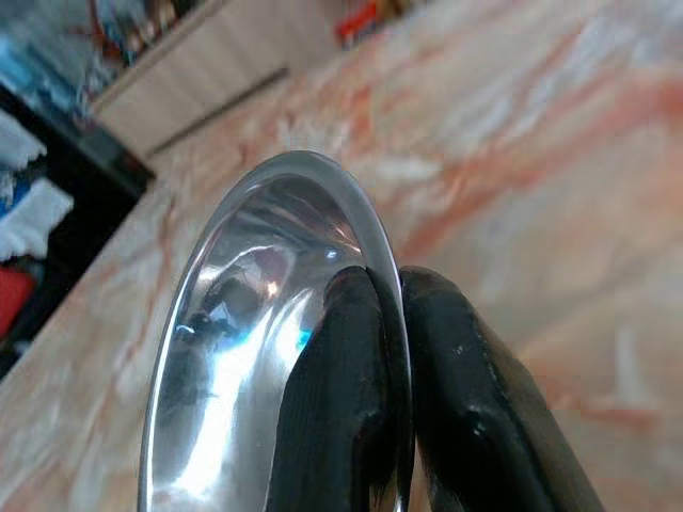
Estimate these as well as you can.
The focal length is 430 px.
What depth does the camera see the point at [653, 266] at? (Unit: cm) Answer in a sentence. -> The distance from the camera to the point at [653, 266] is 17.7 cm.
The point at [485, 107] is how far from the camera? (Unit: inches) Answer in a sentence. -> The point at [485, 107] lies at roughly 13.0 in from the camera.
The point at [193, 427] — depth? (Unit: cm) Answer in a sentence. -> The camera is separated from the point at [193, 427] by 19.3 cm.
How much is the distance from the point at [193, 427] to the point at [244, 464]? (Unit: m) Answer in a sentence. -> Going straight from the point at [193, 427] to the point at [244, 464] covers 0.031 m.
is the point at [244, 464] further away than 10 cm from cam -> Yes.
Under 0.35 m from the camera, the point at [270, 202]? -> Yes.
